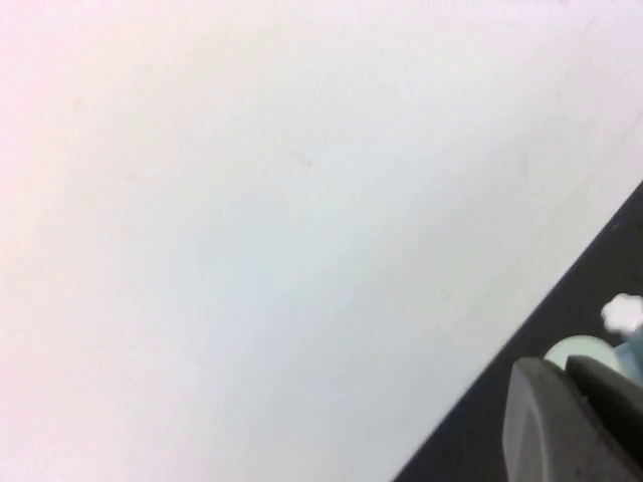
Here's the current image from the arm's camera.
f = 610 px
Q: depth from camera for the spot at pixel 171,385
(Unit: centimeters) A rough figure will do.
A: That's 53 centimeters.
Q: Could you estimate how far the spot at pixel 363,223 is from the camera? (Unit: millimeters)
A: About 563 millimeters.
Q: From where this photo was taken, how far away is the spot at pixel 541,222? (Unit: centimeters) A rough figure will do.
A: That's 68 centimeters.
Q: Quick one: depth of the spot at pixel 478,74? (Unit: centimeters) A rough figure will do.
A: 56 centimeters, roughly.
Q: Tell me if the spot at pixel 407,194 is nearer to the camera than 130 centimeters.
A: yes
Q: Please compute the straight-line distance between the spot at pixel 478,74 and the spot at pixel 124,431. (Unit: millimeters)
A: Approximately 444 millimeters.
